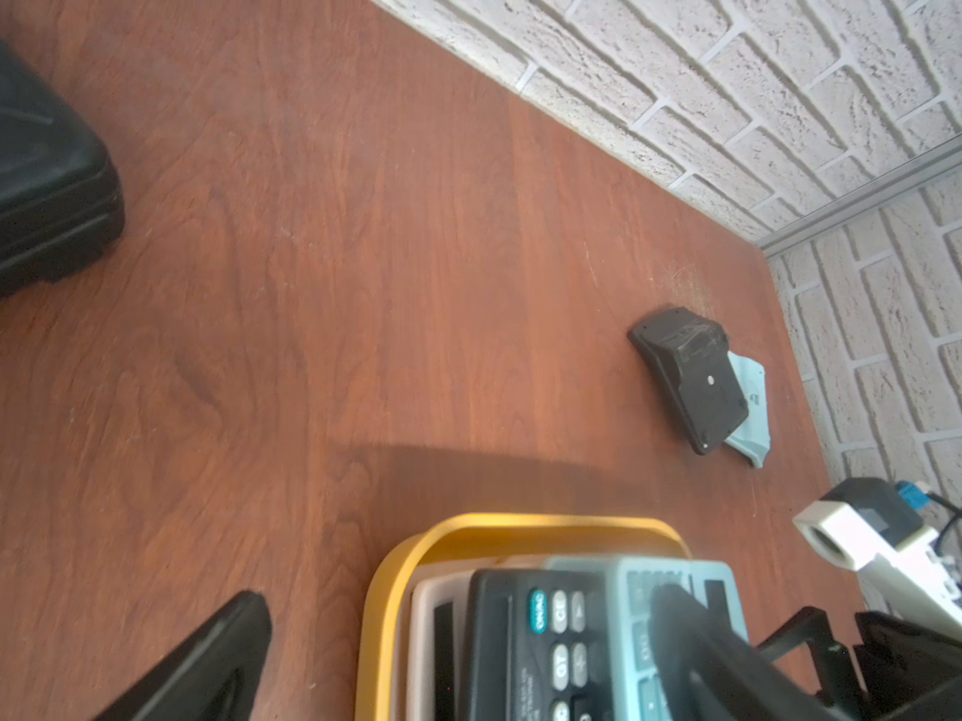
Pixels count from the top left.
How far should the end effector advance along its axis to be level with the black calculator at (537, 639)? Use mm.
around 48 mm

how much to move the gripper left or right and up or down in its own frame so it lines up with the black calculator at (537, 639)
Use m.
right by 0.03 m and down by 0.09 m

